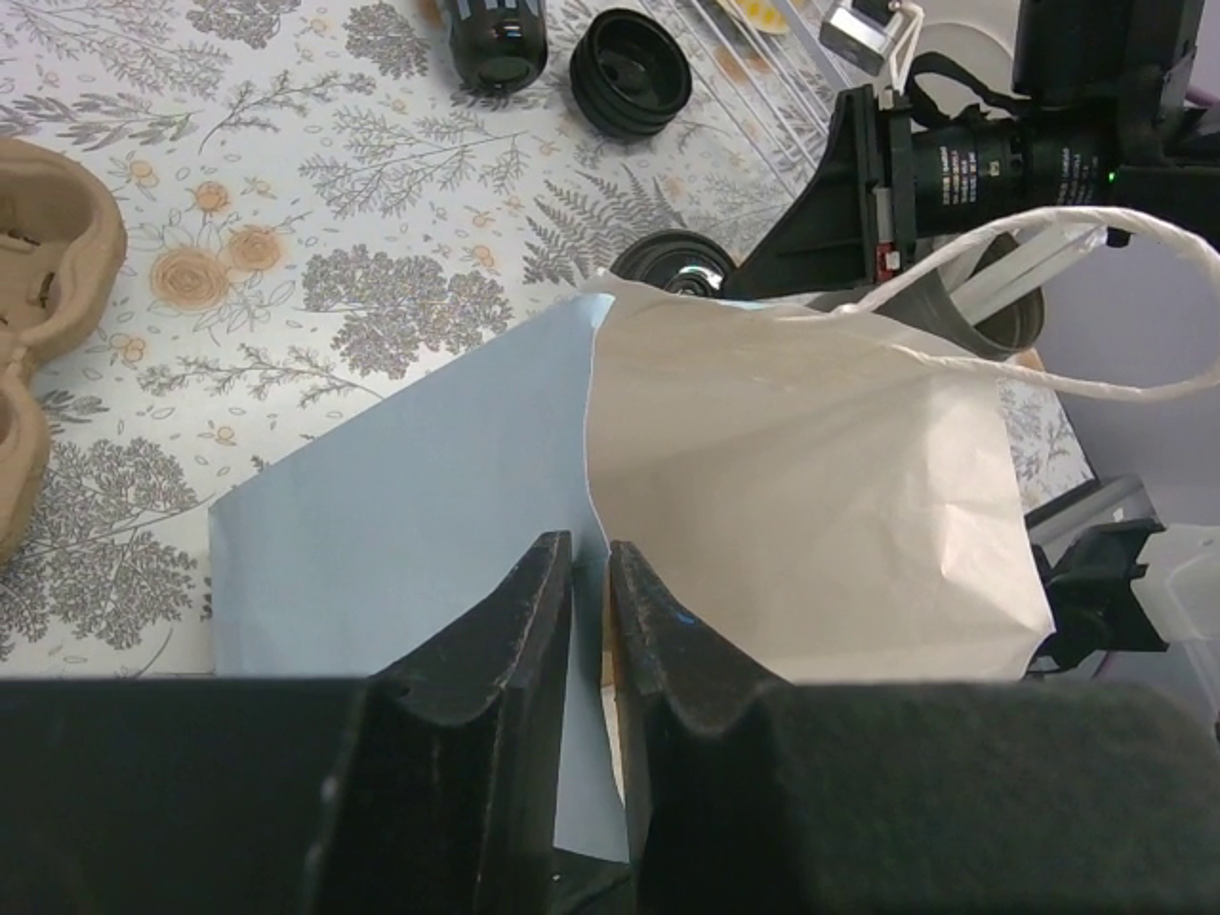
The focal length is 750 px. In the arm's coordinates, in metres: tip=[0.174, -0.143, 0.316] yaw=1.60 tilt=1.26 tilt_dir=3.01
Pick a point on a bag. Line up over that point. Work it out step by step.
Bag: pixel (807, 466)
Where the gripper would land: (588, 554)
Error right in the image ~ 0.103 m
Error up in the image ~ 0.050 m
Image right, in the arm's axes = (cos(yaw), sin(yaw)) = (cos(1.60), sin(1.60)) = (-0.029, 1.000)
Image up, in the arm's axes = (-sin(yaw), cos(yaw)) = (-1.000, -0.029)
Move = error right * image right + error up * image up = 0.103 * (-0.029, 1.000) + 0.050 * (-1.000, -0.029) = (-0.053, 0.102) m
Target = tip + move = (0.174, -0.143) + (-0.053, 0.102) = (0.121, -0.041) m
Distance to move = sqrt((-0.053)**2 + 0.102**2) = 0.115 m
Lined up before moving (within 0.02 m)? 0.115 >= 0.02, so no
